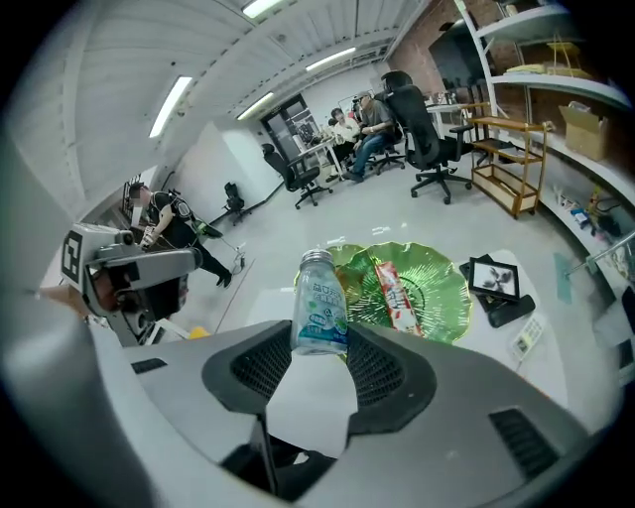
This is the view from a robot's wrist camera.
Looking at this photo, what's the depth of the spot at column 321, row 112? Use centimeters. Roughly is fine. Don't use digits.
three hundred ninety-three centimetres
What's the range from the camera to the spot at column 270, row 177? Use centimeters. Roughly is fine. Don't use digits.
four hundred forty-nine centimetres
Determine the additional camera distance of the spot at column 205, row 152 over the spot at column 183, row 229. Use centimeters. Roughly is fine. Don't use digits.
one hundred eighty-nine centimetres
